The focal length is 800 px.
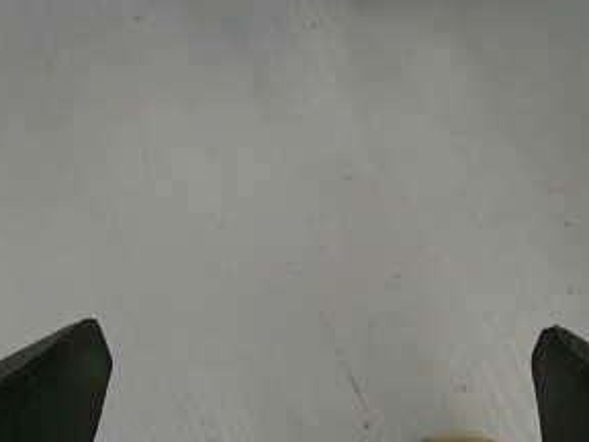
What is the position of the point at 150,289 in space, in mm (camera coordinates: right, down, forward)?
(-52, 25, 296)

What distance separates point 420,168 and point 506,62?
52mm

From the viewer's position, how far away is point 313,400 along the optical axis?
0.896 ft

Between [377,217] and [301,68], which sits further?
[301,68]

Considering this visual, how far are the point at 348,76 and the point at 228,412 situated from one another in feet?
0.43

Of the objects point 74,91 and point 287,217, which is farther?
point 74,91

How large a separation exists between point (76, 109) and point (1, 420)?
23.0 centimetres

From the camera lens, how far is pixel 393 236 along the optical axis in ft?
0.94

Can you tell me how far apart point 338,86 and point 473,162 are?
5.9cm

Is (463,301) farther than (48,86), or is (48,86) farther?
(48,86)

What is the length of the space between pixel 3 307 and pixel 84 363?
0.583 ft

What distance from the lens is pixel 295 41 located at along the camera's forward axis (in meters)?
0.32

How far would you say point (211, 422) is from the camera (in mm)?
277

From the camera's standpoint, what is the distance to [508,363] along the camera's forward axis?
10.41 inches

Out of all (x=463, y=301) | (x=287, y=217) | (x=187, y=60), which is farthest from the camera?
(x=187, y=60)

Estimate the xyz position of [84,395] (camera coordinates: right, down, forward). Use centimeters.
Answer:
(-3.6, 3.1, 14.2)

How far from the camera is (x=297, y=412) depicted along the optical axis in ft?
0.90

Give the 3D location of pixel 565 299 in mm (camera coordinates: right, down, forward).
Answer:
(93, 27, 267)

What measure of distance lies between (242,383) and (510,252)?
0.341 feet

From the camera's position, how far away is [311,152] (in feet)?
0.98

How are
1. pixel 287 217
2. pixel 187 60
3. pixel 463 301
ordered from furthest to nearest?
1. pixel 187 60
2. pixel 287 217
3. pixel 463 301

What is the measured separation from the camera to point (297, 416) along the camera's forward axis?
0.27 m

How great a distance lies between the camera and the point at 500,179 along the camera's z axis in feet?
0.93
